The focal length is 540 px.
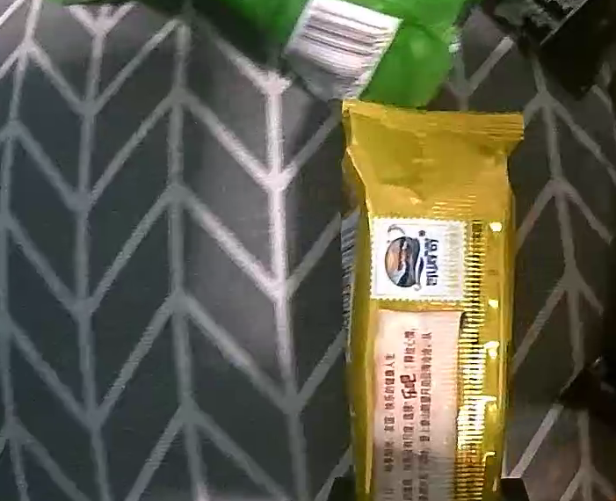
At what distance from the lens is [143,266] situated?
0.14 meters

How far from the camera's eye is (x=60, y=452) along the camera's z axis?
130mm

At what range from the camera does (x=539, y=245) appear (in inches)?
5.64

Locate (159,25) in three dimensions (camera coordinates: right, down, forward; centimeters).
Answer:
(-4.8, -7.0, 15.3)

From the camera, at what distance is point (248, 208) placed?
0.469 feet

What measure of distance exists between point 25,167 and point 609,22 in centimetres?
17.2

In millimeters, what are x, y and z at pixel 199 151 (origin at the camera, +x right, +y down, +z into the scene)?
(-30, -28, 146)

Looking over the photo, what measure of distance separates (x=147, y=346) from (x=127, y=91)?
0.07 meters

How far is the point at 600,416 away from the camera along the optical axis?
13.1 cm

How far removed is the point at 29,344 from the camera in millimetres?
135

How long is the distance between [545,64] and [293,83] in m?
0.08

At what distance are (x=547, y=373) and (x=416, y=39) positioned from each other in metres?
0.10

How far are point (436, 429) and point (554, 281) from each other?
72 millimetres

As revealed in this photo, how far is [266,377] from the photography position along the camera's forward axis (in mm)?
135

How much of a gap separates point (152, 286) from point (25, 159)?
0.06 m

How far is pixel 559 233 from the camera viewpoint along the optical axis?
144mm

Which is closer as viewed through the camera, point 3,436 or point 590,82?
point 3,436

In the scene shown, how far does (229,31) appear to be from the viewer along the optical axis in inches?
6.02

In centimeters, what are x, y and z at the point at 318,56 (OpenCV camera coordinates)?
(0.1, -4.7, 12.4)

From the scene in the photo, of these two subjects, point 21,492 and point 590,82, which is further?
point 590,82
